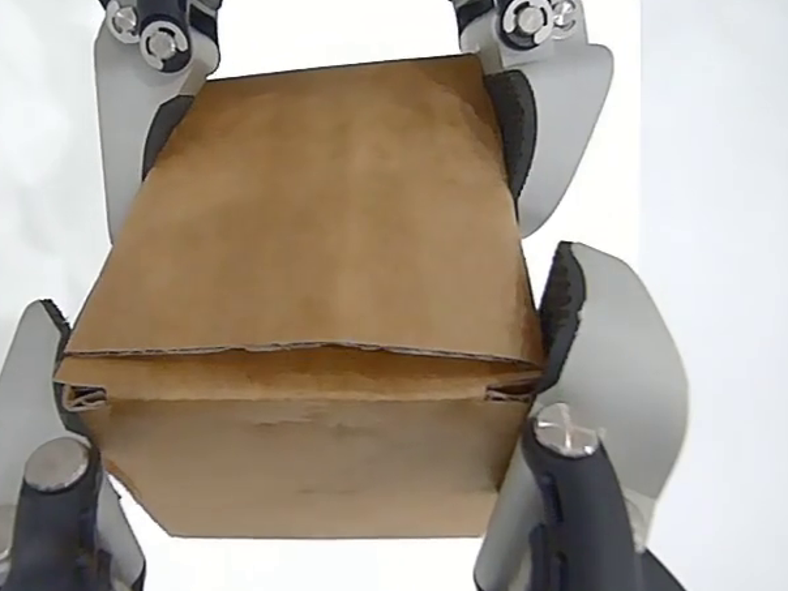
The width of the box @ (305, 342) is 8 centimetres.
